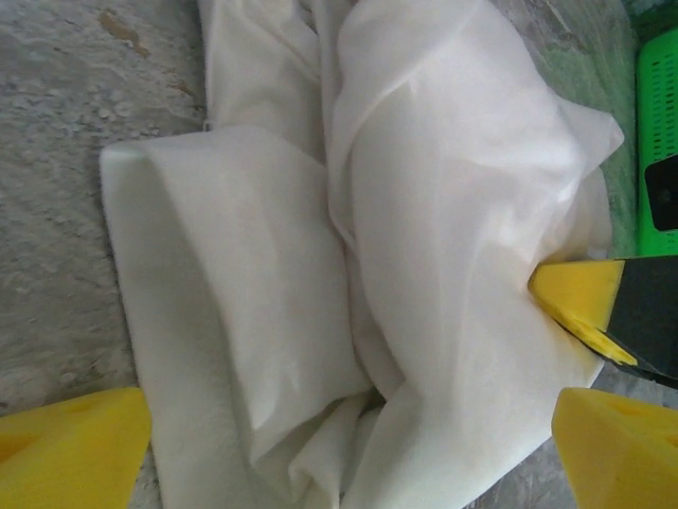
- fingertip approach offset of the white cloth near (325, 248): 38 mm.
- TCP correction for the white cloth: 7 mm to the left, 23 mm up.
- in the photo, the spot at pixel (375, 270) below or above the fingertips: Above.
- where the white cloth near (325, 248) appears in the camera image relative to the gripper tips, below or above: Above.
